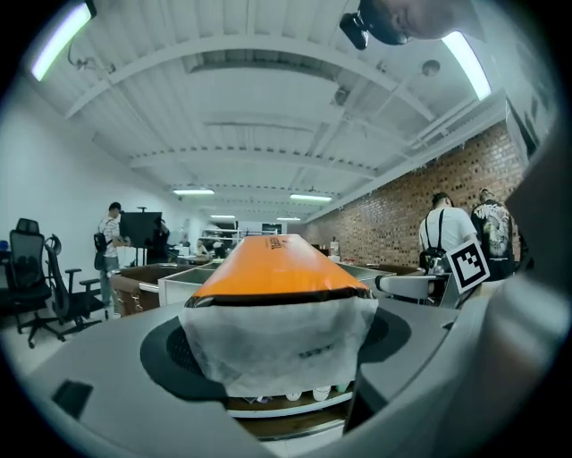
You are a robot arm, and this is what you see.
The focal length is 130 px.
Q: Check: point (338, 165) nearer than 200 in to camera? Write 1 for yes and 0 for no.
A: 1
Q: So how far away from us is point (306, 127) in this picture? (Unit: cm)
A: 146.5 cm
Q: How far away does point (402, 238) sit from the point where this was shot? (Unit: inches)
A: 84.3 in
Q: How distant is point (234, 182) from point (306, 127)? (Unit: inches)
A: 109.3 in
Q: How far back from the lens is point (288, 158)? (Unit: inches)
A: 95.8 in
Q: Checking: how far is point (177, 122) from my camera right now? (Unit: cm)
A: 139.3 cm
